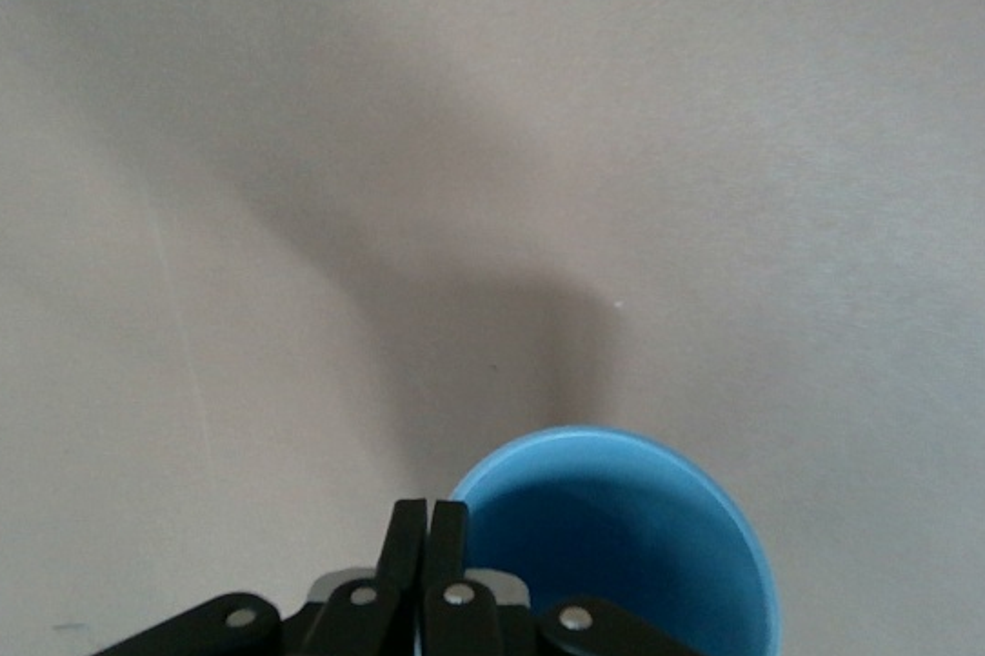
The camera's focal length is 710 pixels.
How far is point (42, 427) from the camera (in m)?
0.275
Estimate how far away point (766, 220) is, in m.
0.217
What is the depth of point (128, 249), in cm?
24.1
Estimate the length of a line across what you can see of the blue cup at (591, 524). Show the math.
Actual size ≈ 7.3 cm
Edges: (463, 481), (773, 586)
Size in pixels = √((773 − 463)² + (586 − 481)²) = 327 px
